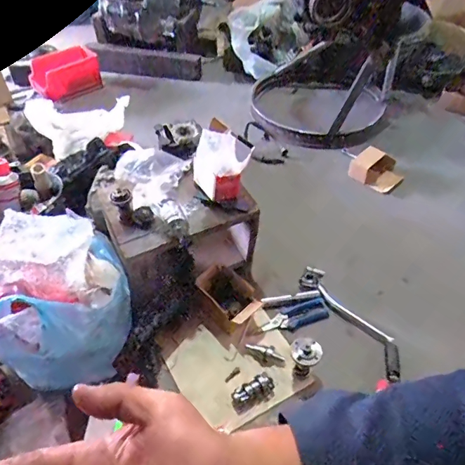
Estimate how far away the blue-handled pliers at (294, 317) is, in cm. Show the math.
Opposite edges: (259, 329), (326, 306)
Real size parallel to the image plane ~ 14.8 cm
Size in the image = sqrt((326 - 259)**2 + (329 - 306)**2) = 71 px
Focal length ~ 420 px
Distance from the camera = focal length * real size / size in the image = 420 * 14.8 / 71 = 87.5 cm
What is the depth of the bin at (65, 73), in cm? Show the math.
Opposite edges: (29, 83), (99, 63)
Real size parallel to the image plane ~ 26.9 cm
Size in the image = sqrt((99 - 29)**2 + (83 - 63)**2) = 73 px
Distance from the camera = focal length * real size / size in the image = 420 * 26.9 / 73 = 154.8 cm
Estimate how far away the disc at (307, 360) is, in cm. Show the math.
Opposite edges: (304, 337), (304, 377)
Real size parallel to the image plane ~ 7.5 cm
Size in the image = 377 - 337 = 40 px
Distance from the camera = focal length * real size / size in the image = 420 * 7.5 / 40 = 78.8 cm
